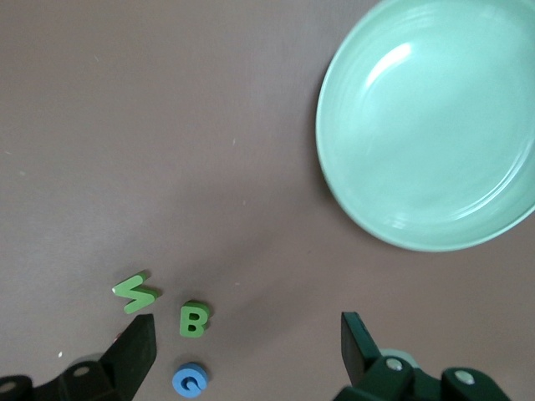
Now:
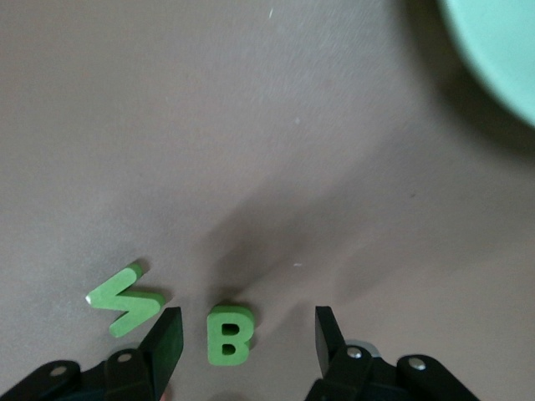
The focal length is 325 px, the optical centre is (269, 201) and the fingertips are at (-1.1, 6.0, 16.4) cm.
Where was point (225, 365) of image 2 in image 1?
[189, 337]
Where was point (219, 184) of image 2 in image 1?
[196, 233]
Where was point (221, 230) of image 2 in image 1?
[194, 259]
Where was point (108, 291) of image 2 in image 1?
[125, 287]
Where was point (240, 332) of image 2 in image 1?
[199, 318]
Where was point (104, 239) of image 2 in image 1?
[126, 256]
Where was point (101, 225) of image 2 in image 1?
[125, 248]
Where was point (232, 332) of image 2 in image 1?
[195, 318]
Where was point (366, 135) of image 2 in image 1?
[282, 215]
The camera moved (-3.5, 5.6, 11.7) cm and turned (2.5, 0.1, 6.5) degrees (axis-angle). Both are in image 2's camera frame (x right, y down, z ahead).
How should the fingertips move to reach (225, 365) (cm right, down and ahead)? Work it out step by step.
In image 1: (189, 337)
Lens distortion: small
Corrected for the turn = (189, 337) rotated by (-2.5, -0.1, -6.5) degrees = (204, 362)
Shift in x = 204 − 225 = -21 px
Pixels from centre = 204 − 269 = -65 px
Depth = (focal length × move right − pixels from centre × move ahead) ÷ shift = (325 × (-3.5) − (-65) × 11.7) ÷ (-21) = (-1137.5 − (-760.5)) ÷ (-21) = -377 ÷ (-21) = 18.0 cm
Right of the camera = (x − centre x) × depth ÷ focal length = (225 − 269) × 18.0 ÷ 325 = -2.4 cm
Down from the camera = (y − centre y) × depth ÷ focal length = (365 − 201) × 18.0 ÷ 325 = 9.1 cm
Offset = (right, down, depth) − fingertips = (-2.4, 9.1, 18.0) − (-1.1, 6.0, 16.4) = (-1.3, 3.1, 1.6) cm
If I closed now, would that point be between the fingertips? no
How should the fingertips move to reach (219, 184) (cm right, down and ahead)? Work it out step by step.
In image 1: (196, 233)
Lens distortion: small
Corrected for the turn = (196, 233) rotated by (-2.5, -0.1, -6.5) degrees = (200, 256)
Shift in y = 256 − 184 = 72 px
Pixels from centre = 256 − 201 = 55 px
Depth = (focal length × move down − pixels from centre × move ahead) ÷ shift = (325 × 5.6 − 55 × 11.7) ÷ 72 = (1820 − 643.5) ÷ 72 = 1176.5 ÷ 72 = 16.3 cm
Right of the camera = (x − centre x) × depth ÷ focal length = (219 − 269) × 16.3 ÷ 325 = -2.5 cm
Down from the camera = (y − centre y) × depth ÷ focal length = (184 − 201) × 16.3 ÷ 325 = -0.9 cm
Offset = (right, down, depth) − fingertips = (-2.5, -0.9, 16.3) − (-1.1, 6.0, 16.4) = (-1.4, -6.9, -0.1) cm
If I closed now, would that point be between the fingertips? no
